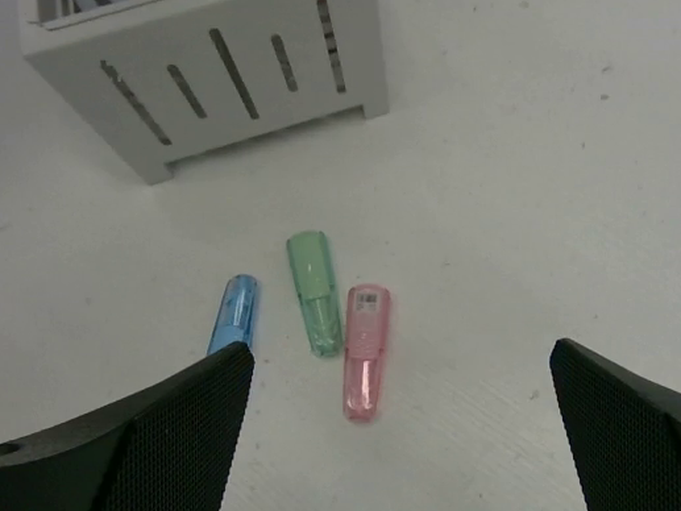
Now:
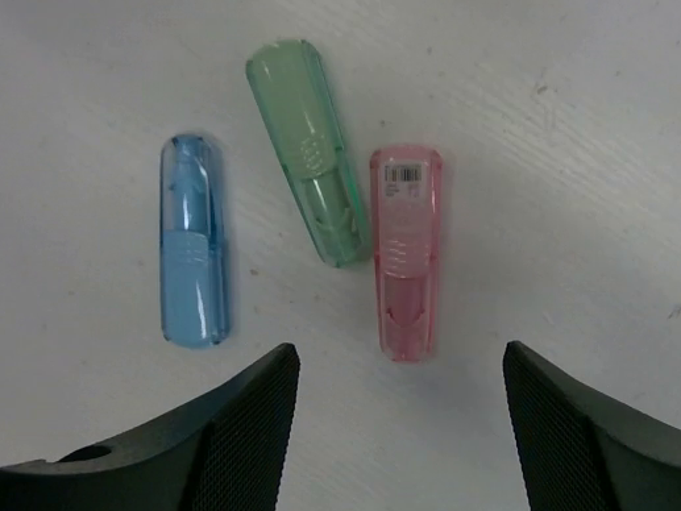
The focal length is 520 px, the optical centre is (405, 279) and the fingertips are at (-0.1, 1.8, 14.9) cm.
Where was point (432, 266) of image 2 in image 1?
[380, 355]
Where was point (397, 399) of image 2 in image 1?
[350, 453]
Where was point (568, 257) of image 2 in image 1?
[467, 358]
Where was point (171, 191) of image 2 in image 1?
[227, 304]
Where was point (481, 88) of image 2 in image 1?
[414, 262]
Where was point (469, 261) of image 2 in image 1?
[404, 357]
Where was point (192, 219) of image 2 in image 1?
[236, 319]
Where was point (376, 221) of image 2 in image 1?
[348, 326]
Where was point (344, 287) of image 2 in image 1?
[323, 372]
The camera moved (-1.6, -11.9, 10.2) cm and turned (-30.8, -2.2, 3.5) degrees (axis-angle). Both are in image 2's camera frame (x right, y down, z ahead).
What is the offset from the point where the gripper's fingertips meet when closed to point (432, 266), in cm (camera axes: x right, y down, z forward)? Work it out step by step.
In image 1: (380, 355)
Lens distortion: small
Corrected for the turn = (380, 355) rotated by (30.8, 2.2, -3.5) degrees = (395, 65)
Shift in y = 65 - 266 = -201 px
Pixels from centre = 65 - 279 = -214 px
Depth = (focal length * move down - pixels from centre * move ahead) / shift = (520 * (-11.9) - (-214) * 10.2) / (-201) = (-6188 - (-2182.8)) / (-201) = -4005.2 / (-201) = 19.9 cm
Right of the camera = (x - centre x) * depth / focal length = (432 - 405) * 19.9 / 520 = 1.0 cm
Down from the camera = (y - centre y) * depth / focal length = (266 - 279) * 19.9 / 520 = -0.5 cm
Offset = (right, down, depth) - fingertips = (1.0, -0.5, 19.9) - (-0.1, 1.8, 14.9) = (1.1, -2.3, 5.0) cm
Between the fingers? no
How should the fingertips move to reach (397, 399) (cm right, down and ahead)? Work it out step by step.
In image 1: (350, 453)
Lens distortion: small
Corrected for the turn = (350, 453) rotated by (30.8, 2.2, -3.5) degrees = (374, 168)
Shift in y = 168 - 399 = -231 px
Pixels from centre = 168 - 279 = -111 px
Depth = (focal length * move down - pixels from centre * move ahead) / shift = (520 * (-11.9) - (-111) * 10.2) / (-231) = (-6188 - (-1132.2)) / (-231) = -5055.8 / (-231) = 21.9 cm
Right of the camera = (x - centre x) * depth / focal length = (397 - 405) * 21.9 / 520 = -0.3 cm
Down from the camera = (y - centre y) * depth / focal length = (399 - 279) * 21.9 / 520 = 5.1 cm
Offset = (right, down, depth) - fingertips = (-0.3, 5.1, 21.9) - (-0.1, 1.8, 14.9) = (-0.2, 3.3, 7.0) cm
Between the fingers? no
